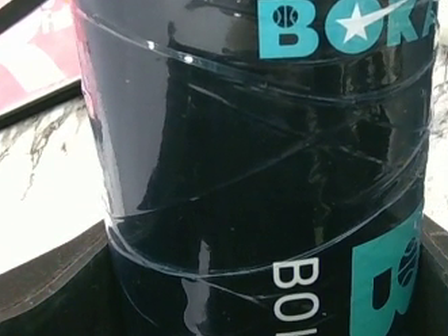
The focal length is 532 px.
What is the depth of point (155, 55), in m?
0.079
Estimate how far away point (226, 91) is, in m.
0.078
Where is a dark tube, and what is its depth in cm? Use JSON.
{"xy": [253, 84], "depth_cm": 7.7}
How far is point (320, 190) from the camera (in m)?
0.085
